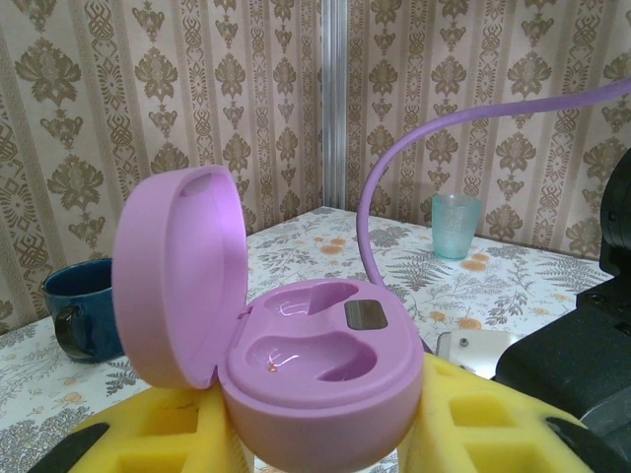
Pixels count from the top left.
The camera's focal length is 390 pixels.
the charging case at (315, 360) depth (from camera): 7.7 cm.
the point at (465, 227) vs the point at (2, 153) farther: The point at (465, 227).
viewer distance to the point at (411, 304): 51.4 cm.
measured depth of the point at (499, 42): 67.2 cm.
camera range to the point at (282, 50): 75.3 cm.
measured distance the point at (525, 32) to the charging case at (315, 360): 76.5 cm.
